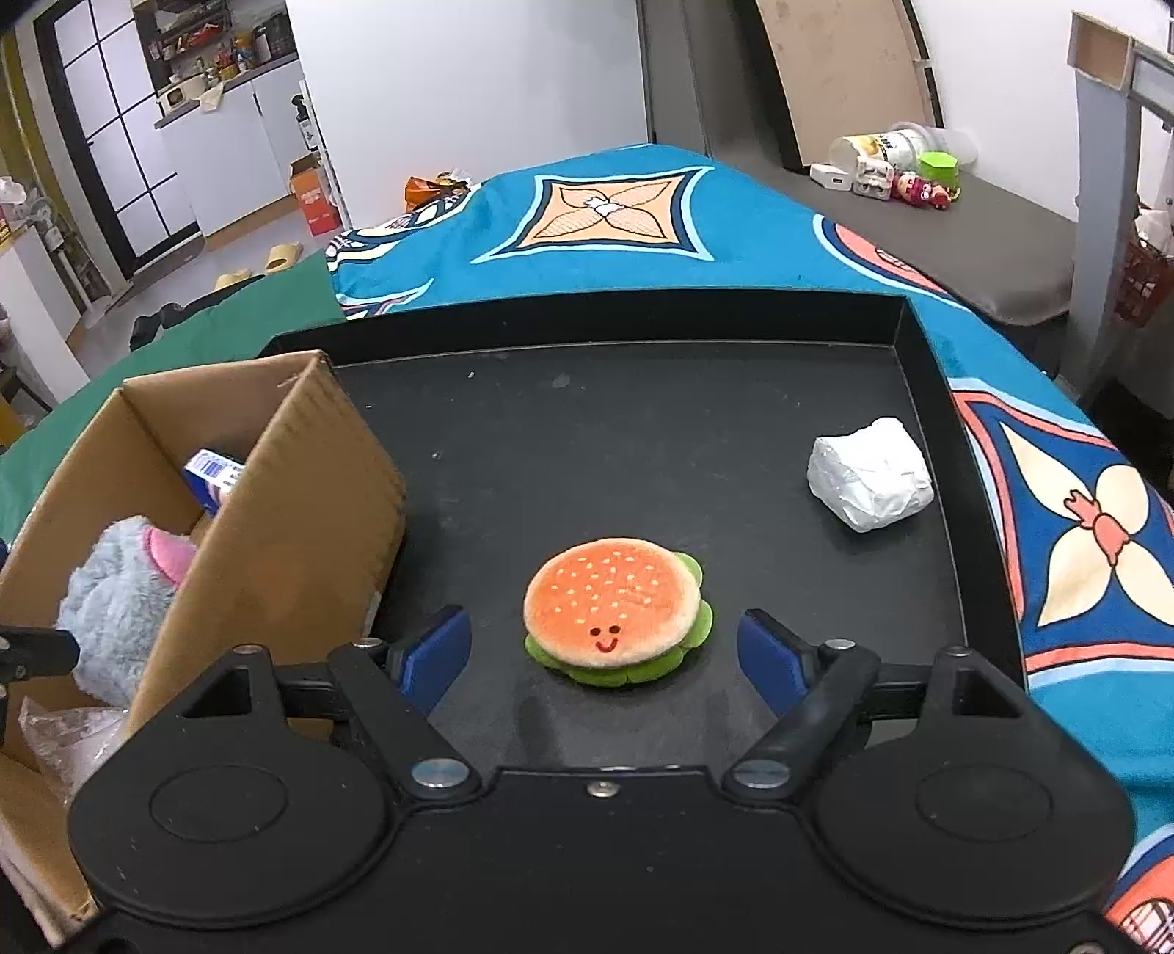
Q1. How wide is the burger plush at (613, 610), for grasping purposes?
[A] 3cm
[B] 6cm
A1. B

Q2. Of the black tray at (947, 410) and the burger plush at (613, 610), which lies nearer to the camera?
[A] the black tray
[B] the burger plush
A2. B

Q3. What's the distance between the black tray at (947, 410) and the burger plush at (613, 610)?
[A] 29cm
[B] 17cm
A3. B

